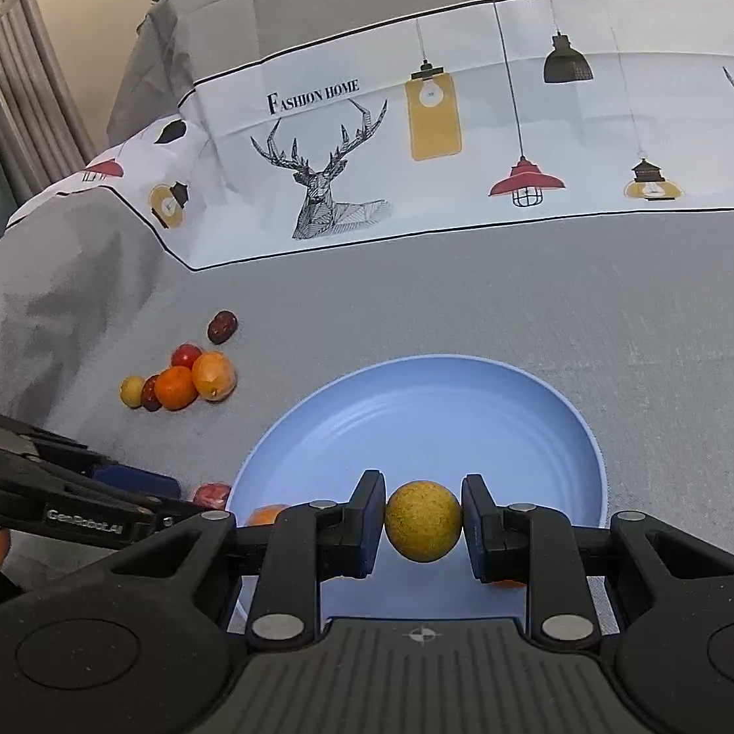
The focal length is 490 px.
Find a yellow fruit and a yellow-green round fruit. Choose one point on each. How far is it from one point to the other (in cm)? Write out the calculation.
Yellow fruit: at (131, 389), depth ~ 37.9 cm
Yellow-green round fruit: at (422, 511), depth ~ 13.2 cm
Offset across the image ~ 25.9 cm
Depth offset = 37.9 - 13.2 = 24.7 cm
Total distance = sqrt(offset across the image**2 + depth offset**2) = sqrt(25.9**2 + 24.7**2) = 35.8 cm
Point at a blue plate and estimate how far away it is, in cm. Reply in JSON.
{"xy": [441, 420], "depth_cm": 29.9}
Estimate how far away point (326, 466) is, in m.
0.29
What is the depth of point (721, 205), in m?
0.42
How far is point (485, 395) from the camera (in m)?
0.30
